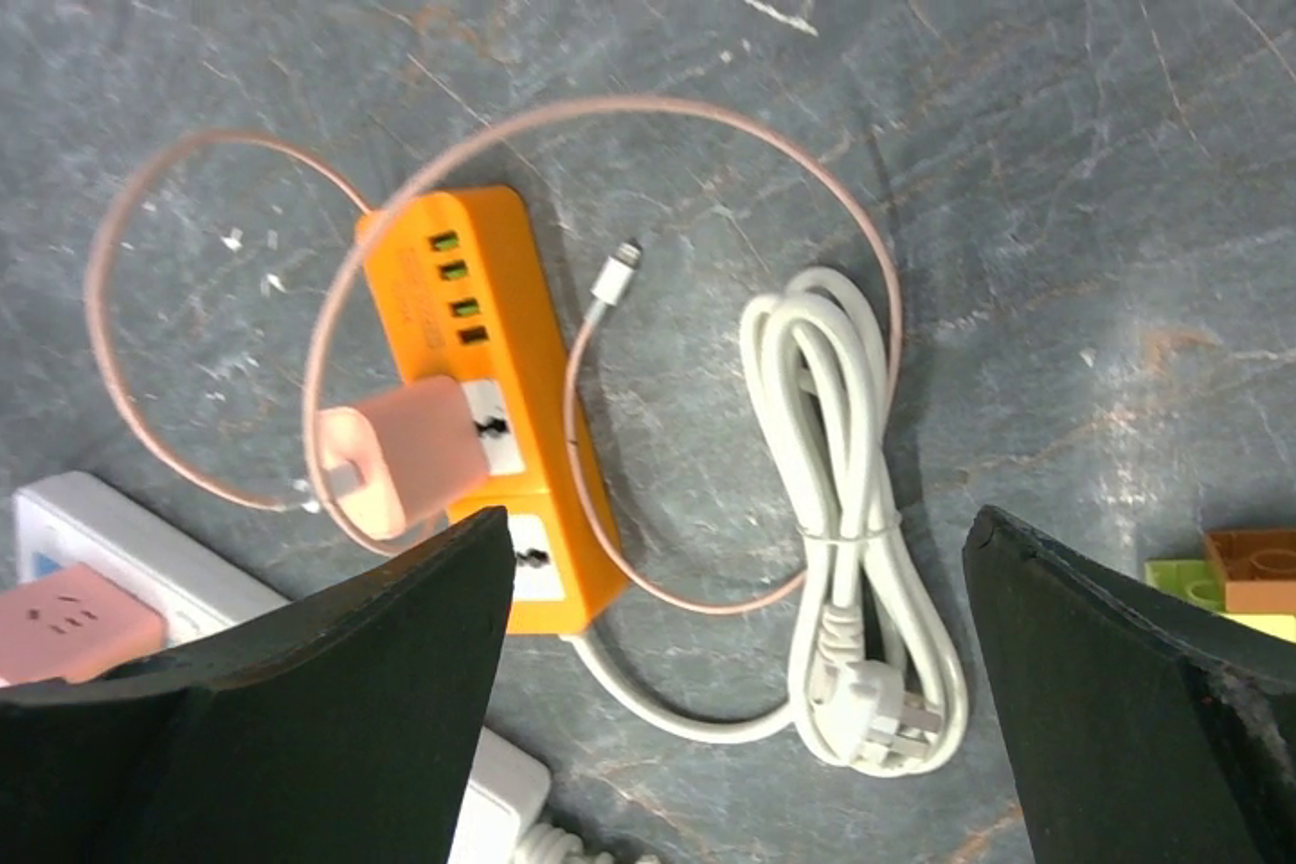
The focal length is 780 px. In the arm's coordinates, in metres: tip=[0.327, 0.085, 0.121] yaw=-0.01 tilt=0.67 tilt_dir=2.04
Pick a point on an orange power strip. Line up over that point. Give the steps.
Orange power strip: at (456, 270)
Spot straight below the gripper: (839, 412)
Gap right in the picture: about -0.130 m
Gap up in the picture: about 0.036 m
Picture right, in the arm's axes = (cos(yaw), sin(yaw)) = (cos(-0.01), sin(-0.01)) = (1.000, -0.010)
Picture up, in the arm's axes = (-sin(yaw), cos(yaw)) = (0.010, 1.000)
Move = gap right * picture right + gap up * picture up = -0.130 * (1.000, -0.010) + 0.036 * (0.010, 1.000) = (-0.130, 0.037) m
Goal = tip + move = (0.327, 0.085) + (-0.130, 0.037) = (0.197, 0.122) m
Length of the move = sqrt((-0.130)^2 + 0.037^2) = 0.135 m
Lined up to begin with (within 0.02 m)? 0.135 >= 0.02, so no
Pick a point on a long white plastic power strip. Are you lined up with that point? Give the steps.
Long white plastic power strip: at (80, 522)
Spot straight below the gripper: (839, 412)
Gap right in the picture: about -0.371 m
Gap up in the picture: about -0.092 m
Picture right, in the arm's axes = (cos(yaw), sin(yaw)) = (cos(-0.01), sin(-0.01)) = (1.000, -0.010)
Picture up, in the arm's axes = (-sin(yaw), cos(yaw)) = (0.010, 1.000)
Move = gap right * picture right + gap up * picture up = -0.371 * (1.000, -0.010) + (-0.092) * (0.010, 1.000) = (-0.372, -0.088) m
Goal = tip + move = (0.327, 0.085) + (-0.372, -0.088) = (-0.045, -0.003) m
Length of the move = sqrt((-0.372)^2 + (-0.088)^2) = 0.382 m
Lined up (within 0.02 m)? 0.382 >= 0.02, so no
